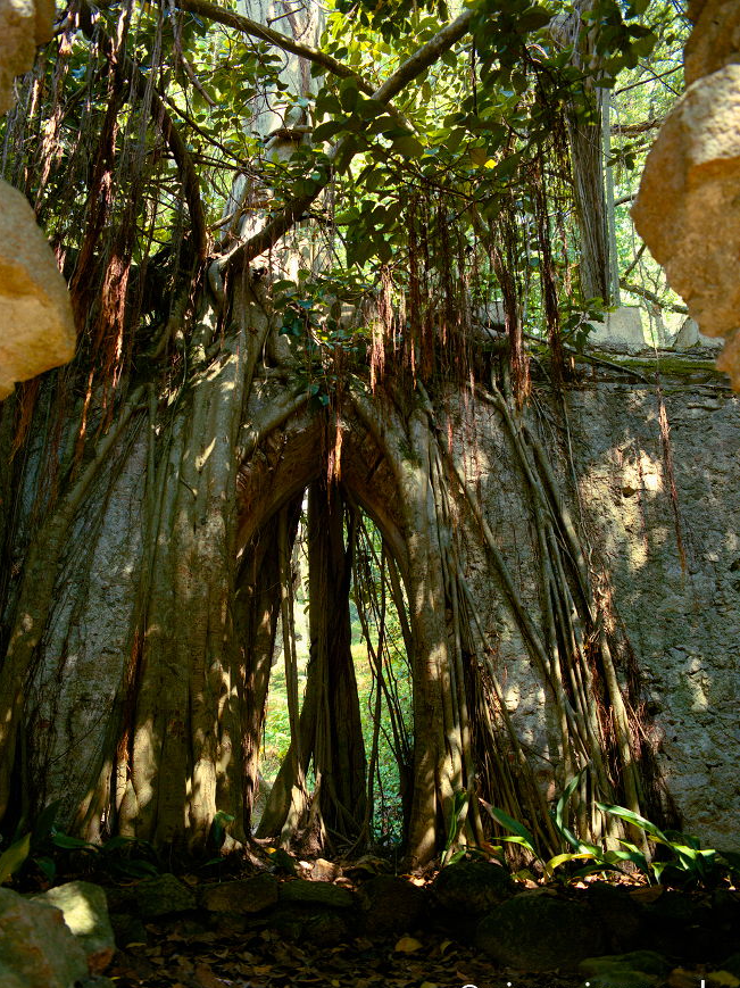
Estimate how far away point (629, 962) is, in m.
2.342
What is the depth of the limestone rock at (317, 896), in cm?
324.6
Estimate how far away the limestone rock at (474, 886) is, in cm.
312.3
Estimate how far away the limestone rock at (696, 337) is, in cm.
572.3
